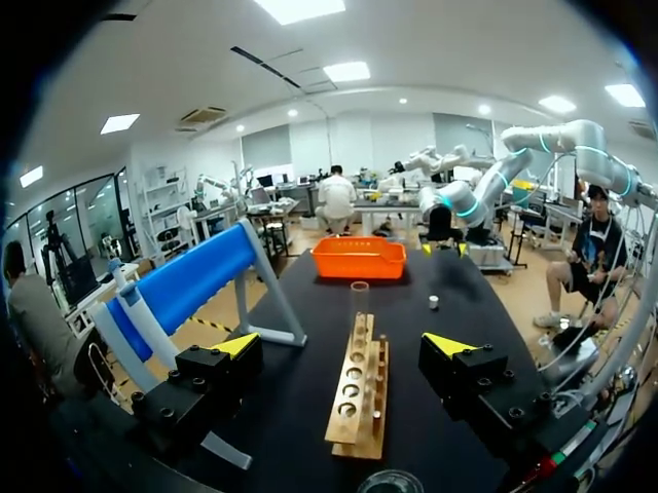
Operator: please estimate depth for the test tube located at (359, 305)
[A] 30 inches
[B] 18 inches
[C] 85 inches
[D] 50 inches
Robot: B
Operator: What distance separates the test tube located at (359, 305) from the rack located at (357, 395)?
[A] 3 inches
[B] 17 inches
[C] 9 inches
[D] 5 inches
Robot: C
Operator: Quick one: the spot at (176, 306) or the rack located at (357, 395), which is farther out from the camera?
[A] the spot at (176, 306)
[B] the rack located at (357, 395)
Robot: B
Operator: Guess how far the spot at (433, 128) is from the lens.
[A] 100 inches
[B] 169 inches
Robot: B
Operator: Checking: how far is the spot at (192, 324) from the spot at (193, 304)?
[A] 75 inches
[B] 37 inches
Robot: A
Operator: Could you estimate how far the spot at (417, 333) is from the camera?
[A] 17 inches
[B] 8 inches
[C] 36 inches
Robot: A
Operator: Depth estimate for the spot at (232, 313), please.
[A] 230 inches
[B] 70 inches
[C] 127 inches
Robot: B
